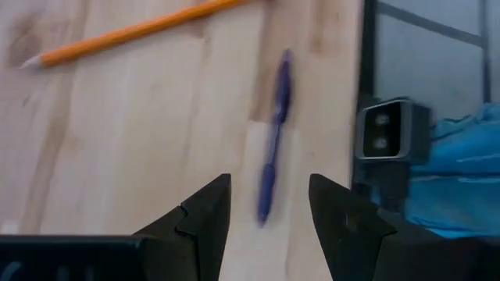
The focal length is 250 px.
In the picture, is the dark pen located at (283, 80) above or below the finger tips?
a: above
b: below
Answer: a: above
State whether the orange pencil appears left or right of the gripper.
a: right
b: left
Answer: b: left
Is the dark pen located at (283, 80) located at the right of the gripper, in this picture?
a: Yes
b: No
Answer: a: Yes
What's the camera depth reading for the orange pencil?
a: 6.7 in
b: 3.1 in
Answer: a: 6.7 in
